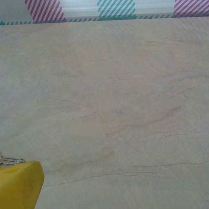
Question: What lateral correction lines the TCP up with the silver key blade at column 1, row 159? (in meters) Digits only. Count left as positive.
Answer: 0.135

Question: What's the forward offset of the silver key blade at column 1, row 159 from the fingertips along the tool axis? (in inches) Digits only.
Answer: 2.7

